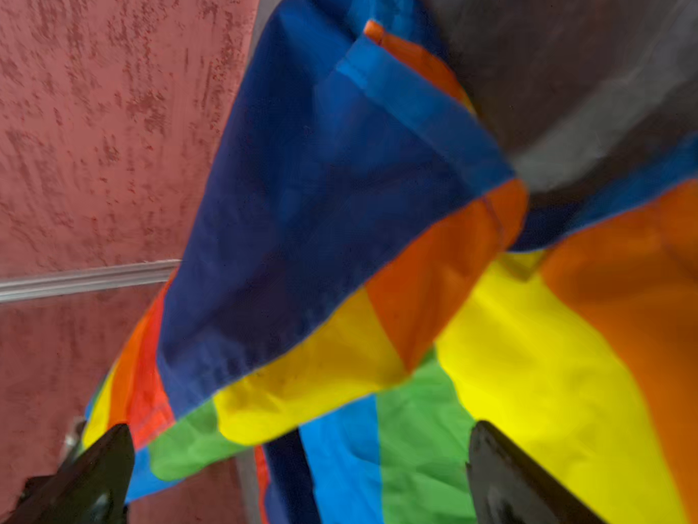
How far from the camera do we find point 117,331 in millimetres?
686

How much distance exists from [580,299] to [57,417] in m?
0.810

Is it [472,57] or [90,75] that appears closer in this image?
[472,57]

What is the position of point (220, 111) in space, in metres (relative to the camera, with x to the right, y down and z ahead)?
(-0.199, -0.216, 0.495)

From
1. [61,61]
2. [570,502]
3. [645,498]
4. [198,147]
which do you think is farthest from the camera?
[198,147]

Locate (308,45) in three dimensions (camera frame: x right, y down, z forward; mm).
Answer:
(-21, -99, 164)

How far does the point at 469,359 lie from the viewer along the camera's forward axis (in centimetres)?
16.3

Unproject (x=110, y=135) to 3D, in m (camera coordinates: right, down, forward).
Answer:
(-0.344, -0.170, 0.442)

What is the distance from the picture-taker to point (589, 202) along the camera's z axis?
0.449 feet

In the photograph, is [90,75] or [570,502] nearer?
[570,502]

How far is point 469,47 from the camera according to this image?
0.166 metres

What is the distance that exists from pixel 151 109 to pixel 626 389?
0.537 m

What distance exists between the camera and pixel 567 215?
0.470 feet

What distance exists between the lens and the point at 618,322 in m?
0.126

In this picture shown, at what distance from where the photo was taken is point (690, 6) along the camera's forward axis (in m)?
0.111

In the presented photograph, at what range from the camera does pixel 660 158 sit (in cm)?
12.1

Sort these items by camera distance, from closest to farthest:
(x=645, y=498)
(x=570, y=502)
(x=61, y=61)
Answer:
(x=570, y=502) < (x=645, y=498) < (x=61, y=61)

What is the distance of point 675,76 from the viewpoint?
0.381 feet

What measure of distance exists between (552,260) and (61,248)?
776 mm

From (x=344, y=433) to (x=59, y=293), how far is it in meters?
0.764

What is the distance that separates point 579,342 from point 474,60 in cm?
11.8

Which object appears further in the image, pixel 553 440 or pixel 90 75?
pixel 90 75

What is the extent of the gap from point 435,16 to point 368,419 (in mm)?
209
